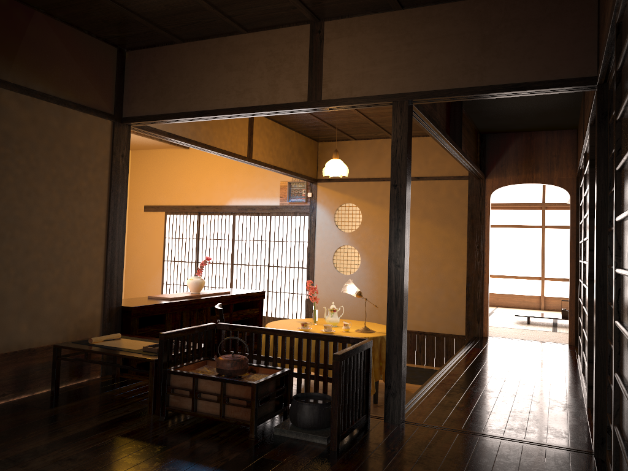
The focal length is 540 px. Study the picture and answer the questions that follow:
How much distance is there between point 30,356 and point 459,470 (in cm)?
282

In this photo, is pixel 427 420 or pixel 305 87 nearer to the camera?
pixel 427 420

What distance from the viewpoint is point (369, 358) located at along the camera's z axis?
332 cm

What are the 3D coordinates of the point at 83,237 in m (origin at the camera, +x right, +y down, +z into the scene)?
(-1.72, 0.13, 4.06)

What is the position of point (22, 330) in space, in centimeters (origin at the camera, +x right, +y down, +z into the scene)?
(-193, 73, 361)

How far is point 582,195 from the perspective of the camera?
5.54 m

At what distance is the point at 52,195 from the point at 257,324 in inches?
119

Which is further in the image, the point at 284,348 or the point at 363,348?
the point at 284,348

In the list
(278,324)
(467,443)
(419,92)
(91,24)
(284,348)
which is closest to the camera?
(467,443)

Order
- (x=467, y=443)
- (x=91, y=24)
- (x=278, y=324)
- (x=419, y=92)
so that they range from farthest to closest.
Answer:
(x=278, y=324) > (x=91, y=24) > (x=419, y=92) > (x=467, y=443)

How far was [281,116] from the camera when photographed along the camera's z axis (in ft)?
21.4

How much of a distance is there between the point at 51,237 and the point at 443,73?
286 centimetres

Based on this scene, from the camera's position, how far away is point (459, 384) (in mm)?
4349

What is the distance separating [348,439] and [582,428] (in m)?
1.50

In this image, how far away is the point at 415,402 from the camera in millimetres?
3850

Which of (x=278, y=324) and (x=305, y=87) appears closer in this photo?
(x=305, y=87)

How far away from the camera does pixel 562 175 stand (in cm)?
659

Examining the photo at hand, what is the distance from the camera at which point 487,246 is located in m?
6.89

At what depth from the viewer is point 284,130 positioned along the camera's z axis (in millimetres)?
6974

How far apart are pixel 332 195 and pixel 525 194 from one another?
877 centimetres

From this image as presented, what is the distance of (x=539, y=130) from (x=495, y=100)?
1.57 m

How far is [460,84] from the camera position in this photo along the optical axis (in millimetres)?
3294

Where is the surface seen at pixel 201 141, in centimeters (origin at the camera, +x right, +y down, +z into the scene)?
(-111, -77, 537)
